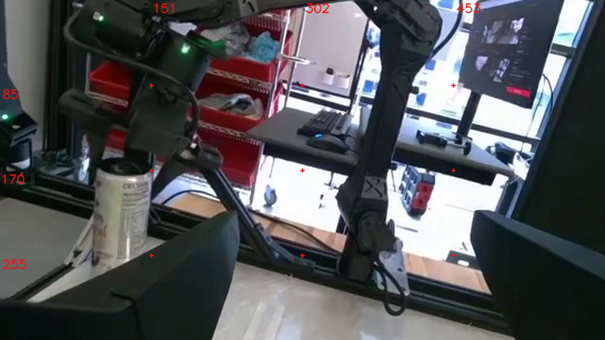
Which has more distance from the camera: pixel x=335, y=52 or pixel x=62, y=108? Pixel x=335, y=52.
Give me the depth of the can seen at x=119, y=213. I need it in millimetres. 415 millimetres.
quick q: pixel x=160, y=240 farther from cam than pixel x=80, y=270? Yes.
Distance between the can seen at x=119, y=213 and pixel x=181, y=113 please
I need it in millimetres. 132 millimetres.
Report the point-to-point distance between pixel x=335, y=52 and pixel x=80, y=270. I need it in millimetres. 2637 millimetres.
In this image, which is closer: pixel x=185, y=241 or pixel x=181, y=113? Pixel x=185, y=241.
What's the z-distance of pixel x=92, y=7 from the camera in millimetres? 373 millimetres.
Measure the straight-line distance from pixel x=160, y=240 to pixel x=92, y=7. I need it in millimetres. 343 millimetres.
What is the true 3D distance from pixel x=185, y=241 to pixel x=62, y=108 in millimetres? 379 millimetres.
